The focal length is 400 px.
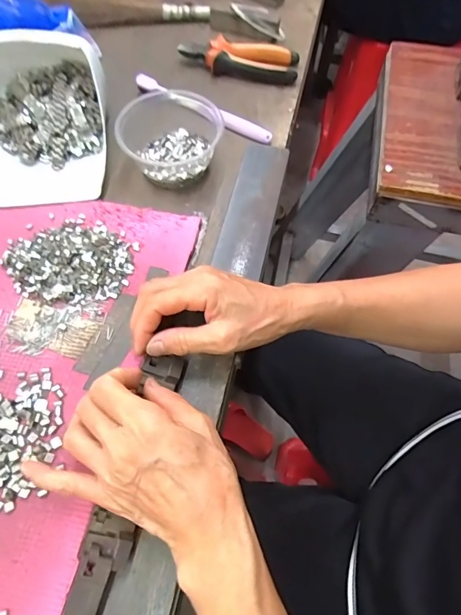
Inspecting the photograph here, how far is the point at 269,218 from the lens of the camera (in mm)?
416

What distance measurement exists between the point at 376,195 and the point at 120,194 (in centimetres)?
30.9

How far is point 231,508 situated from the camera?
0.800 feet

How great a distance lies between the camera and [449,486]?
1.057ft

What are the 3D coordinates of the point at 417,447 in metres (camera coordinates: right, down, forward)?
(0.196, 0.147, 0.421)

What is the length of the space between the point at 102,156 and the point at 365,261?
40.3 cm

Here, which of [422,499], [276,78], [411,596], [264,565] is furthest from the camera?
[276,78]

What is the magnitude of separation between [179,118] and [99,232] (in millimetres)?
164

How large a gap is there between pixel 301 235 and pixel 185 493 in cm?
92.2

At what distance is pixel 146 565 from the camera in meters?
0.284

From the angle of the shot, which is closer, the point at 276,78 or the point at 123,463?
the point at 123,463

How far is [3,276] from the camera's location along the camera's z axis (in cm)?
37.4

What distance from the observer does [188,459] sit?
0.804ft

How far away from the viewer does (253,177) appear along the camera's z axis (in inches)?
17.23

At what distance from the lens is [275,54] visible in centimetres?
52.3

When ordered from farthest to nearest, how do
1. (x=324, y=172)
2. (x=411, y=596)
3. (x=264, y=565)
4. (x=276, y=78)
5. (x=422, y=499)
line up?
1. (x=324, y=172)
2. (x=276, y=78)
3. (x=422, y=499)
4. (x=411, y=596)
5. (x=264, y=565)

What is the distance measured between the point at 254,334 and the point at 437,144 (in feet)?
1.303

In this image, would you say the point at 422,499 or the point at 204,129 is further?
the point at 204,129

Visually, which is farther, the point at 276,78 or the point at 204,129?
the point at 276,78

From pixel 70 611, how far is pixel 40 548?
48 millimetres

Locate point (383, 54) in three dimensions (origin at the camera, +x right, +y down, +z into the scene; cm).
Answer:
(39.5, -65.5, 103.9)

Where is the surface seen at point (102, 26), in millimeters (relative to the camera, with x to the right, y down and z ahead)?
(-180, -394, 564)

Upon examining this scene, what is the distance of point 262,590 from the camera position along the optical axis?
230 mm
